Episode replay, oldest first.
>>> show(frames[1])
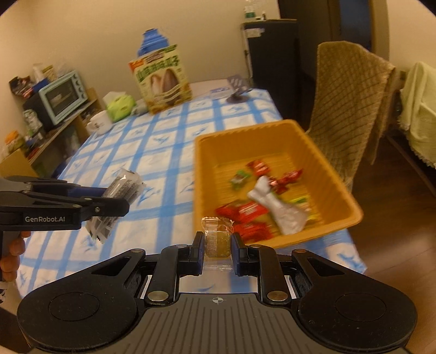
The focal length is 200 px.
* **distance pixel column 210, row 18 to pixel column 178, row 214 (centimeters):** 133
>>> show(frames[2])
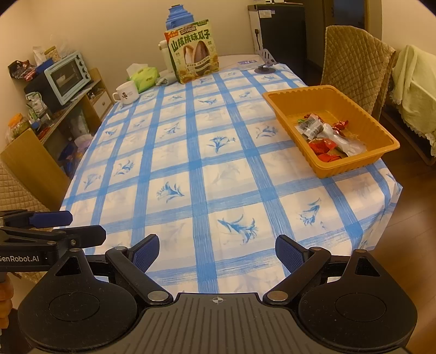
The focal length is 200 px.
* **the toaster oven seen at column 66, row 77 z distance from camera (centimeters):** 99
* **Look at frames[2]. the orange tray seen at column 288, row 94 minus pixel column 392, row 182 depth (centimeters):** 15
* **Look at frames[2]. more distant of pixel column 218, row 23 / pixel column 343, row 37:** pixel column 218, row 23
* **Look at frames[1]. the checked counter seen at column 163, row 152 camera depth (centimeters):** 53
